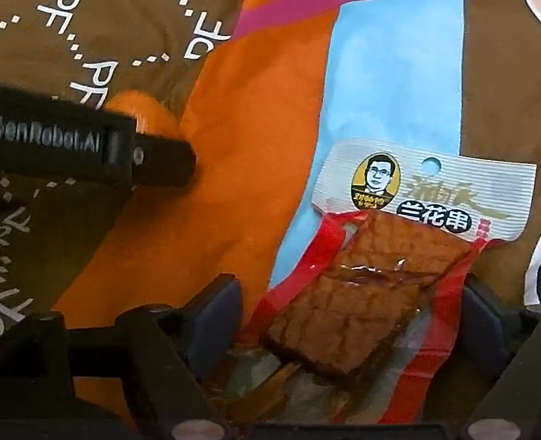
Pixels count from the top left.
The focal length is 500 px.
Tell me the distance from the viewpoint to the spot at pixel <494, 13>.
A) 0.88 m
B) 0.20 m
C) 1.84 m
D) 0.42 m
B)
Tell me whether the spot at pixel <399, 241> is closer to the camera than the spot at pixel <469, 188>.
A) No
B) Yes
B)
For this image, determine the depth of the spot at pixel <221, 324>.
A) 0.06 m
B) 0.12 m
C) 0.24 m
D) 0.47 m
B)
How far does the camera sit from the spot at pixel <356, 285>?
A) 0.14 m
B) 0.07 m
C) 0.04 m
A)
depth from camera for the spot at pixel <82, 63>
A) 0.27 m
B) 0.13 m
A)
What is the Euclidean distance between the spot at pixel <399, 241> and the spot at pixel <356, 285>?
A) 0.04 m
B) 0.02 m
B)
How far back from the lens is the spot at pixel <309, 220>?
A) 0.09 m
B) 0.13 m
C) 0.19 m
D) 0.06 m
C)
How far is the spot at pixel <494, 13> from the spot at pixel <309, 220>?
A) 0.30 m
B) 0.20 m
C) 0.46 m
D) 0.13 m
D)
